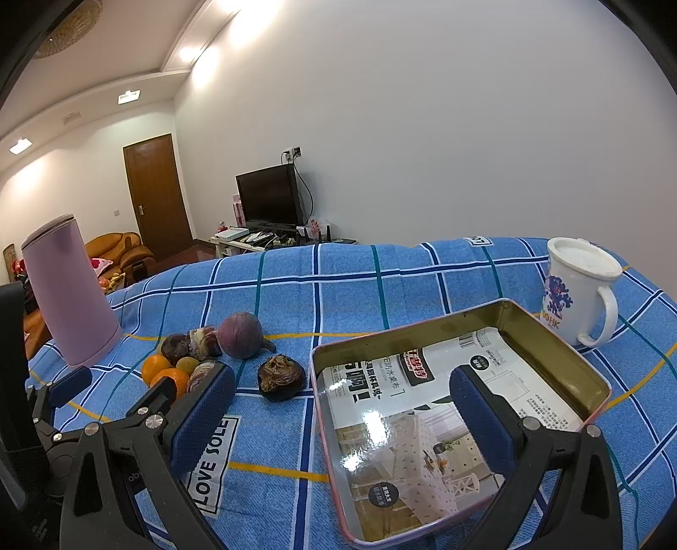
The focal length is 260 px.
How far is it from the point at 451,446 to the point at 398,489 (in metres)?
0.049

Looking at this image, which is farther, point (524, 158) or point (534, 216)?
point (534, 216)

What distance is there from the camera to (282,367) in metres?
0.215

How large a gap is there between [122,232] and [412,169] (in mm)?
4187

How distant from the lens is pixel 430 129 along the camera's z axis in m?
1.012

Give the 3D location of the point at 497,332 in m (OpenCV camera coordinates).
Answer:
(0.167, 0.044, 0.240)

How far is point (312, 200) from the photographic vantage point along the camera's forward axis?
169.3cm

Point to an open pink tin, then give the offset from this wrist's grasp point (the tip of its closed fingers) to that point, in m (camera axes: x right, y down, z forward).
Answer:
(550, 339), offset (0.181, 0.005, 0.040)

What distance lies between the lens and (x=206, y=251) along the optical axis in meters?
3.572

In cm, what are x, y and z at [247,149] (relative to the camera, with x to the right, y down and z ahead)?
(-85.4, -129.3, 199.9)

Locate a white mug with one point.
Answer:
(578, 288)

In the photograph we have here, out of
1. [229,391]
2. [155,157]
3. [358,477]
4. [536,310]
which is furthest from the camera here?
[155,157]

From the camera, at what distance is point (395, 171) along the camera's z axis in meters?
1.248

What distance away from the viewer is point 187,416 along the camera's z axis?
0.072 m

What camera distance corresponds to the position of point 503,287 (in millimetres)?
286

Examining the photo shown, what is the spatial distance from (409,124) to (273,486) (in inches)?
54.83

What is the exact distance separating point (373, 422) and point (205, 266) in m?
0.334

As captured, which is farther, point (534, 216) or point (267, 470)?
point (534, 216)

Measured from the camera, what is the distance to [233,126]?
1.997 m
